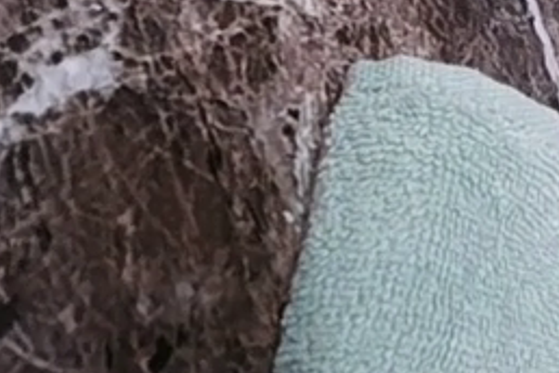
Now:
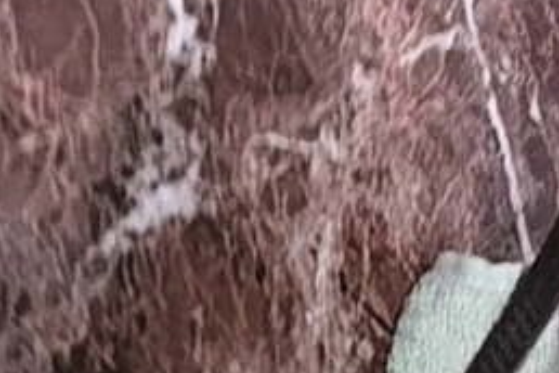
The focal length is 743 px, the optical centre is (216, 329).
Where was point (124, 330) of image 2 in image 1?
[19, 248]
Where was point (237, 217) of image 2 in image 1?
[176, 93]
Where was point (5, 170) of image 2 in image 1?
out of view
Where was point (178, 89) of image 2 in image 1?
out of view
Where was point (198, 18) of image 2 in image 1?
out of view
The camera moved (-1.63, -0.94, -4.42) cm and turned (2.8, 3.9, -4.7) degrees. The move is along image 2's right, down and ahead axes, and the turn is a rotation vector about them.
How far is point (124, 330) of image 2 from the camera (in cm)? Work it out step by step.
Match in image 1: (19, 248)
Lens distortion: small
Corrected for the turn = (19, 248) rotated by (-2.8, -3.9, 4.7) degrees = (-29, 265)
Parallax in x = -29 - 124 = -153 px
Pixels from centre = -29 - 216 = -245 px
Depth = (focal length * move right - pixels from centre * move ahead) / parallax = (743 * (-1.63) - (-245) * (-4.42)) / (-153) = (-1211.09 - 1082.9) / (-153) = -2293.99 / (-153) = 15.0 cm
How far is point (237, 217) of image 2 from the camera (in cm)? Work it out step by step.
Match in image 1: (176, 93)
Lens distortion: too large to triangulate
Depth by eye ~ 16.4 cm
